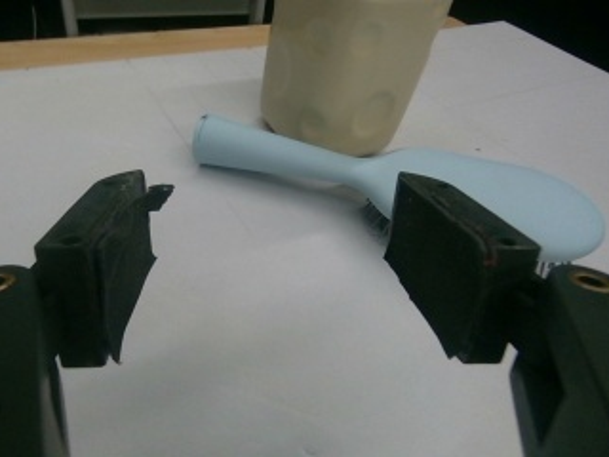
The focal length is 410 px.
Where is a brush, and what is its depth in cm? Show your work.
Location: (533, 200)
Edge pixels: (202, 118), (601, 234)
Size in the image = sqrt((601 - 202)^2 + (234 - 118)^2) = 416 px
True size ≈ 21.8 cm
Distance from the camera = focal length * true size / size in the image = 410 * 21.8 / 416 = 21.5 cm
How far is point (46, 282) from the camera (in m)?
0.075
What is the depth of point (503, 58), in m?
0.477
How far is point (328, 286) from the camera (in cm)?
21.1
